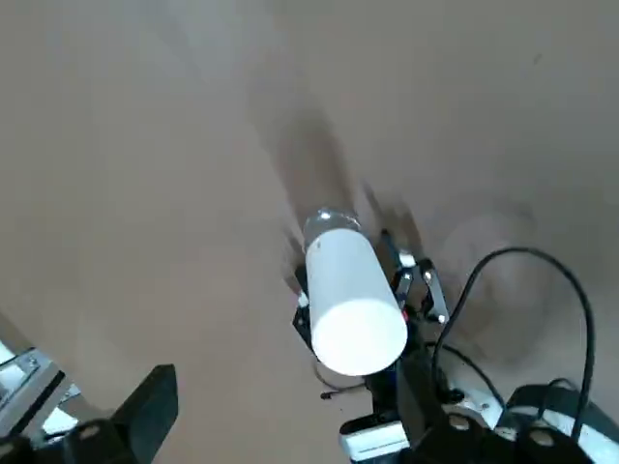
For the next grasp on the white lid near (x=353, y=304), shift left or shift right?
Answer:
Right
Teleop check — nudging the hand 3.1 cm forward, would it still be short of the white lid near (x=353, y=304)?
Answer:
Yes
